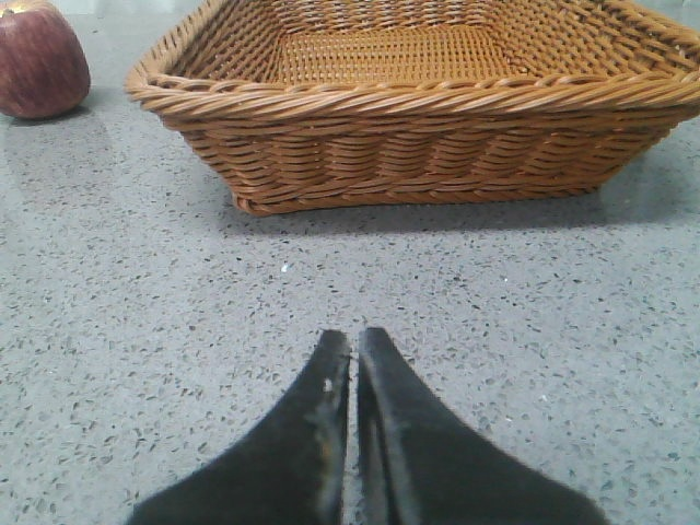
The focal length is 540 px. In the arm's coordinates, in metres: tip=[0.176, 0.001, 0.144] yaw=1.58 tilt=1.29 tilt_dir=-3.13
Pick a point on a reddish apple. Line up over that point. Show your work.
Reddish apple: at (42, 60)
Where the gripper would land: (346, 491)
Error right in the picture ≈ -0.182 m
Error up in the picture ≈ 0.253 m
Picture right, in the arm's axes = (cos(yaw), sin(yaw)) = (cos(1.58), sin(1.58)) = (-0.009, 1.000)
Picture up, in the arm's axes = (-sin(yaw), cos(yaw)) = (-1.000, -0.009)
Move = error right * picture right + error up * picture up = -0.182 * (-0.009, 1.000) + 0.253 * (-1.000, -0.009) = (-0.251, -0.184) m
Goal = tip + move = (0.176, 0.001) + (-0.251, -0.184) = (-0.075, -0.183) m
Distance to move = sqrt((-0.251)^2 + (-0.184)^2) = 0.311 m
Lined up before moving (within 0.02 m)? 0.311 >= 0.02, so no
